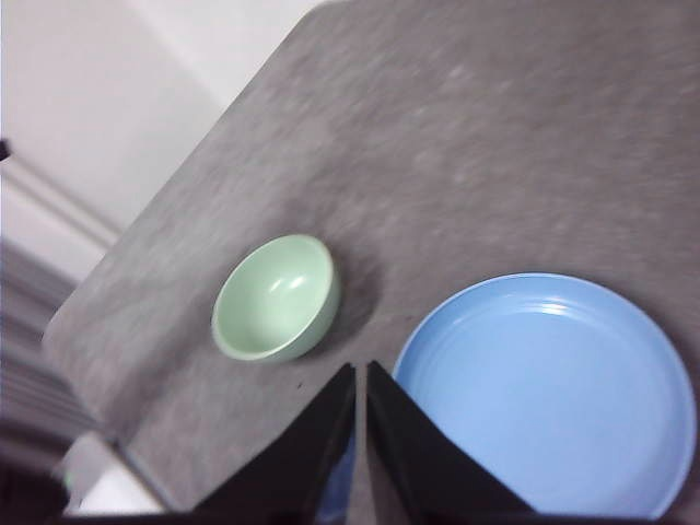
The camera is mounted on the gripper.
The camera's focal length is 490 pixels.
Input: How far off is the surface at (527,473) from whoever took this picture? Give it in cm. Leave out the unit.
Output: 33.2
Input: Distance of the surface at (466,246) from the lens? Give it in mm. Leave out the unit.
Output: 462
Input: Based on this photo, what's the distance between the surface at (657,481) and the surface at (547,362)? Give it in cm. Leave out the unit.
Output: 10.0
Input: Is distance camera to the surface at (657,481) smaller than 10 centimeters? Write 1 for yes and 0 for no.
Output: 0
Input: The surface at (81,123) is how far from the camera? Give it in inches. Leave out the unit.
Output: 50.5
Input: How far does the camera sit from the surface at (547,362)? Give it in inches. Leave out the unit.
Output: 14.4
